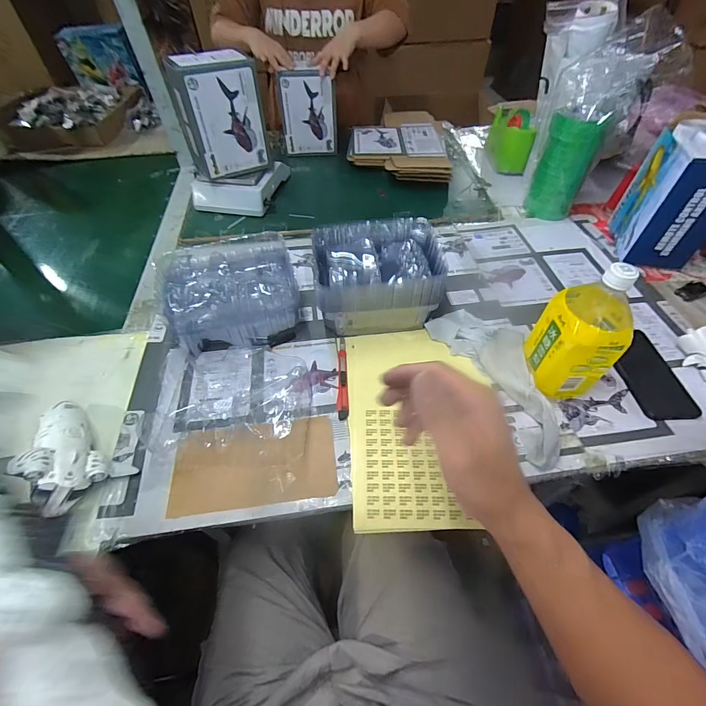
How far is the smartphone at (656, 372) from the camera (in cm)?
54.5
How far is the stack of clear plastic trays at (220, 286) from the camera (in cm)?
60.2
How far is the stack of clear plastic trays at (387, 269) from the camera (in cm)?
61.3
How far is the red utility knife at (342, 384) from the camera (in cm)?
54.9
